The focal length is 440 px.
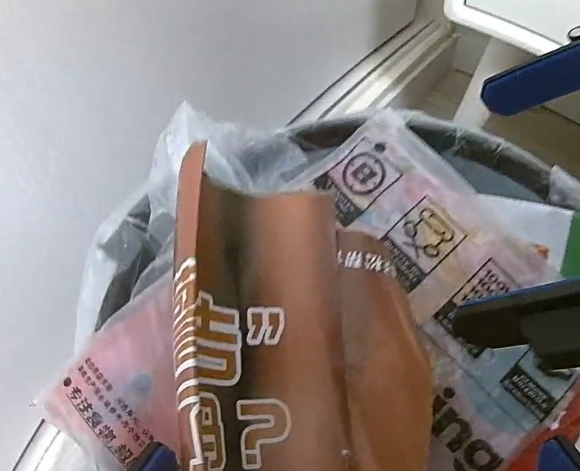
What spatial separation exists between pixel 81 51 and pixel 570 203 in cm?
32.8

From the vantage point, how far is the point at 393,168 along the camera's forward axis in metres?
0.160

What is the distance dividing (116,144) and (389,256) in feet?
1.013

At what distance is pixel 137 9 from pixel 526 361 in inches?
14.05

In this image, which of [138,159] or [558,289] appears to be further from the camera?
[138,159]

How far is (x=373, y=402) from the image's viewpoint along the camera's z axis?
121mm

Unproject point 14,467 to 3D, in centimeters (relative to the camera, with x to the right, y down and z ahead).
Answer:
(-30.8, 22.3, 36.2)

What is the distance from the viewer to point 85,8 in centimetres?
27.3

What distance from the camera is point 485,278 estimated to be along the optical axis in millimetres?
143

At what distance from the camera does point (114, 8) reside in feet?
0.965

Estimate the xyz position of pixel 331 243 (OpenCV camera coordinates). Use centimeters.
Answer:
(1.3, 0.2, 13.8)

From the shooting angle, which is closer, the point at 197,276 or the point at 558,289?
the point at 558,289

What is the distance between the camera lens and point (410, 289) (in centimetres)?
14.8

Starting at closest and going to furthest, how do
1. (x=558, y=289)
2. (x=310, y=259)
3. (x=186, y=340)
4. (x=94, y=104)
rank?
(x=558, y=289) < (x=186, y=340) < (x=310, y=259) < (x=94, y=104)

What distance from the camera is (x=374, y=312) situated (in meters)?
0.131

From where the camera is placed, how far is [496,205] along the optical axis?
0.498 feet

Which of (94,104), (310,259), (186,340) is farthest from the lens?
(94,104)

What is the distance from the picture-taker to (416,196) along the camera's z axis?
0.512ft

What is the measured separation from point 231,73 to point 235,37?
41mm

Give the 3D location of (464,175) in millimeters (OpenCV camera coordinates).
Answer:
(66, -25, 162)

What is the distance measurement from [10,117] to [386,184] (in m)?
0.267

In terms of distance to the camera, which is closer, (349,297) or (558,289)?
(558,289)

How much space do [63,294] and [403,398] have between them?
1.190 ft
